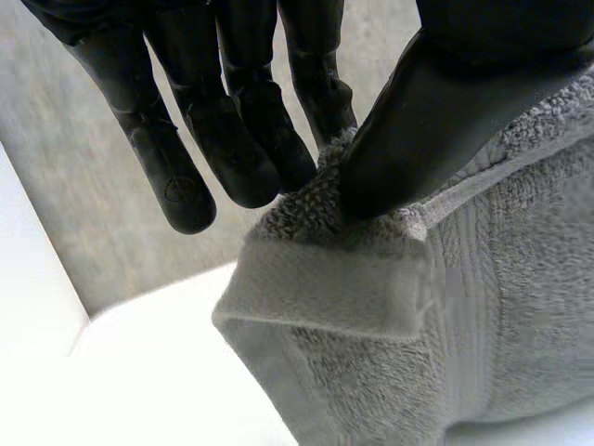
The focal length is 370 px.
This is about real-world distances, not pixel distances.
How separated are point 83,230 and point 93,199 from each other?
0.06 m

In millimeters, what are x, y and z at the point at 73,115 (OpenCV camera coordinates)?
(-378, -186, 609)

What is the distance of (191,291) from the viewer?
665 mm

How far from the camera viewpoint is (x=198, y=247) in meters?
0.72

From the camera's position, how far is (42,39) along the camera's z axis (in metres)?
0.57

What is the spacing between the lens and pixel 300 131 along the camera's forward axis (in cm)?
72.4

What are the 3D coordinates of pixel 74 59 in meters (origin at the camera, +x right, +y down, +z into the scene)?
(-0.367, -0.273, 0.594)

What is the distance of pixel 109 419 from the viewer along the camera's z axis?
0.40m

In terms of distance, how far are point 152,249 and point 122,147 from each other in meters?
0.19

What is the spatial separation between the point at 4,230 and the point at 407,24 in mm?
802

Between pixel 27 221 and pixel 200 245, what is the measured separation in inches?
11.26

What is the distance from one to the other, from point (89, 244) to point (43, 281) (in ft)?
0.34

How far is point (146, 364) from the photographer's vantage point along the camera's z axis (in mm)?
483

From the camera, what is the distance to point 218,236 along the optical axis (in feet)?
2.38

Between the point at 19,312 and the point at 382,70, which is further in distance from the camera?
the point at 382,70

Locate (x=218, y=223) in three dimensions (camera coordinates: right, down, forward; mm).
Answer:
(-156, -5, 719)

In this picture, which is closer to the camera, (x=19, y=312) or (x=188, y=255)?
(x=19, y=312)

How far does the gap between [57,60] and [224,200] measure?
0.35 meters

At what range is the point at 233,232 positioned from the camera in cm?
73.2

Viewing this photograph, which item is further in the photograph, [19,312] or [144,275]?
[144,275]

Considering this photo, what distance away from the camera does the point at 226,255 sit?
0.74 m
